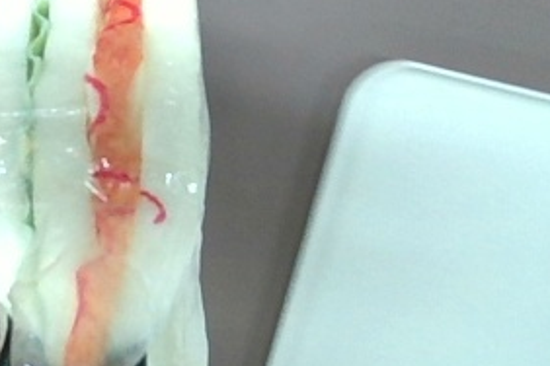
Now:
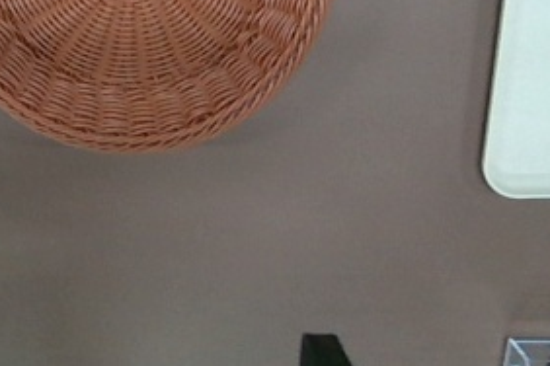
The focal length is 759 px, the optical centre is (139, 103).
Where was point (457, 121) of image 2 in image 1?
[239, 333]
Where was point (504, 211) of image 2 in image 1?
out of view
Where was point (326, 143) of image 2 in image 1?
hidden
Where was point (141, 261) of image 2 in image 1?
out of view
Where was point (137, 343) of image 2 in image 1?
out of view
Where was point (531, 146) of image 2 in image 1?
out of view
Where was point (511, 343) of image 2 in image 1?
out of view
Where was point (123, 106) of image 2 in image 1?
out of view
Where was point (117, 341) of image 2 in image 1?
out of view
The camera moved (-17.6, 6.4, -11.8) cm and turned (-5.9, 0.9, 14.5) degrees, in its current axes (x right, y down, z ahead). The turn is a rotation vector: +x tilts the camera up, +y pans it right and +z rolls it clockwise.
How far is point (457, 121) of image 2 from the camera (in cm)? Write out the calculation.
Match in image 1: (239, 333)
Lens distortion: small
Corrected for the turn = (239, 333) rotated by (5.9, -0.9, -14.5) degrees = (268, 221)
Parallax in x = 268 - 457 = -189 px
Pixels from centre = 268 - 139 = 129 px
Depth = (focal length * move right - pixels from centre * move ahead) / parallax = (759 * (-17.6) - 129 * (-11.8)) / (-189) = (-13358.4 - (-1522.2)) / (-189) = -11836.2 / (-189) = 62.6 cm
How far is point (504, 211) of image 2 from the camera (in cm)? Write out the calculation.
Match in image 1: out of view, so can't triangulate
Depth ≈ 64.9 cm
